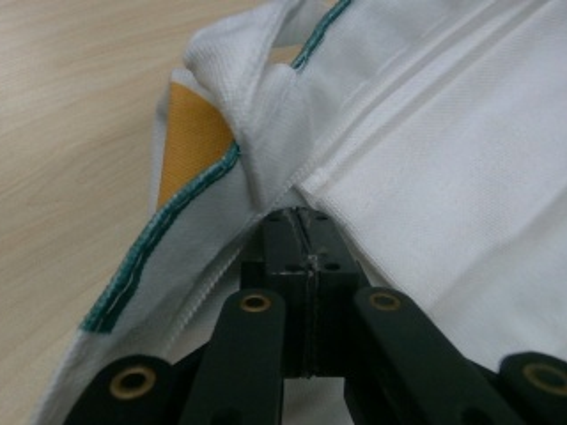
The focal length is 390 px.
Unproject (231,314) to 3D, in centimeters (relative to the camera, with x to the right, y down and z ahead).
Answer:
(-0.9, 1.8, 6.7)

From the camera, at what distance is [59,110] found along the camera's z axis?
0.22m

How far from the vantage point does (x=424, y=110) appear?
217 mm

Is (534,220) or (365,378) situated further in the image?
(534,220)

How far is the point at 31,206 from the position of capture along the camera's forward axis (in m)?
0.19

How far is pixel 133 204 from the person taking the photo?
0.20 metres

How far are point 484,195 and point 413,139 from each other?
0.05 metres

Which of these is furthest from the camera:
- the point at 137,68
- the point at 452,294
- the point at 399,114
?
the point at 137,68

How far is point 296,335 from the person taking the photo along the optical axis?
80 millimetres

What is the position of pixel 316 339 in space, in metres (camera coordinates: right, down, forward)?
(0.007, 0.026, 0.080)

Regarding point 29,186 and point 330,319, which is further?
point 29,186

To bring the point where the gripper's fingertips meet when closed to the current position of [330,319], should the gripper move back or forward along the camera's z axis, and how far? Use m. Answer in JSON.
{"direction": "back", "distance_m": 0.034}

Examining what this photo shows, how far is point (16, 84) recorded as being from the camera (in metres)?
0.22

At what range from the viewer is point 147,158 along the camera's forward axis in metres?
0.22

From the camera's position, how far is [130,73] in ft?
0.79

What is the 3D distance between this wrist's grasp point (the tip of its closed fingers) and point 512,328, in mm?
134

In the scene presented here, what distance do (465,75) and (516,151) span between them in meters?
0.05

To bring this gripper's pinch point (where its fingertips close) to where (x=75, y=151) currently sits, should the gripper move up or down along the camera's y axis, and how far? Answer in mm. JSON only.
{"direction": "up", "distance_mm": 42}

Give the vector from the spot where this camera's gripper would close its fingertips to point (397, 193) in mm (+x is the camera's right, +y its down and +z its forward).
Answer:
(54, -17, 84)

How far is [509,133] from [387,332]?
0.677ft

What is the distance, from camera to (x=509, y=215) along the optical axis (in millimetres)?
205

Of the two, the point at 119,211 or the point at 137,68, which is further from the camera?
the point at 137,68

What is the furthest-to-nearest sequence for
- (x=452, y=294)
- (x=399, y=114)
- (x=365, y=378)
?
1. (x=399, y=114)
2. (x=452, y=294)
3. (x=365, y=378)

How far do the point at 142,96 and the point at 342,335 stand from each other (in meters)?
0.21

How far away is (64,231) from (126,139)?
0.06 metres

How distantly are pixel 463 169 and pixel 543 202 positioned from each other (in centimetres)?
4.5

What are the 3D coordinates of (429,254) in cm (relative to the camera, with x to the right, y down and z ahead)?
(7.0, 2.0, 18.9)
